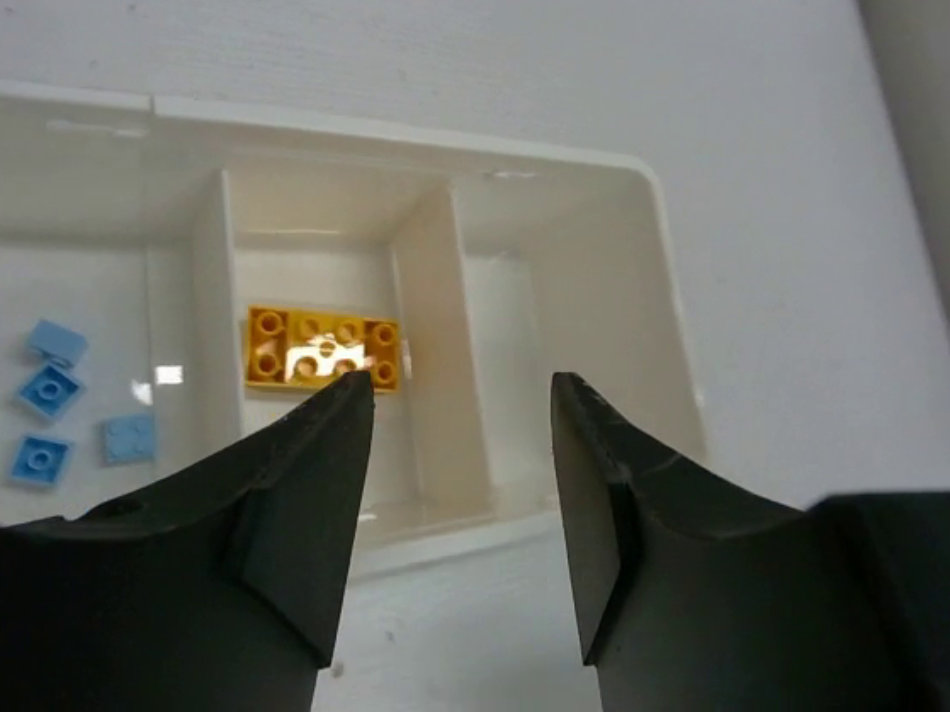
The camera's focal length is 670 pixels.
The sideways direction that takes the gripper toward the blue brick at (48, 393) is left.
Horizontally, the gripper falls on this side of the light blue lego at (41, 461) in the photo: right
